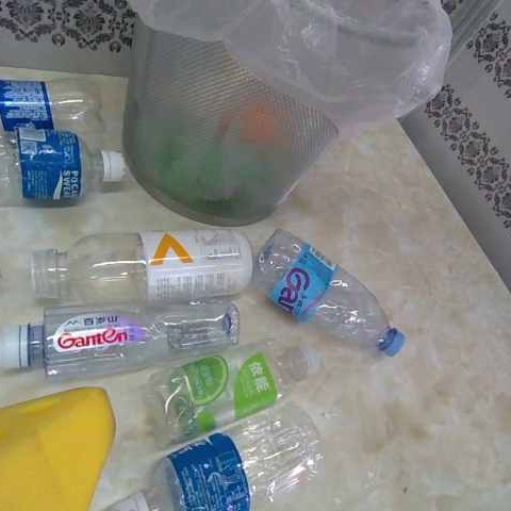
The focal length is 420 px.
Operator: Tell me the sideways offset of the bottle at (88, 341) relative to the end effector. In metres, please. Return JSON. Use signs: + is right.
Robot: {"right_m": -0.175}
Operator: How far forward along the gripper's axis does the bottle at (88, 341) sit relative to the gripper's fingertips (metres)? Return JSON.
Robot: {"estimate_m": 0.184}
